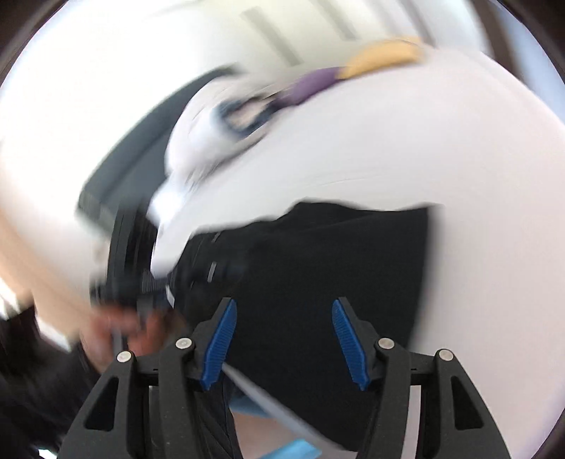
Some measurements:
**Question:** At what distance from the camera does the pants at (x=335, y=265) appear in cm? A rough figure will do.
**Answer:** 21 cm

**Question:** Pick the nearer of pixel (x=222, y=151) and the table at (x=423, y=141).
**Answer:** the table at (x=423, y=141)

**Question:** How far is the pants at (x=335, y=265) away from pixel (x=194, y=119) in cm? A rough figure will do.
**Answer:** 97 cm

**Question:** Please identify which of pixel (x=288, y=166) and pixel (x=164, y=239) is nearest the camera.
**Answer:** pixel (x=288, y=166)

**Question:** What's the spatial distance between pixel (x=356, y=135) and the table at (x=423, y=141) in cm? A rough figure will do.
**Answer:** 18 cm

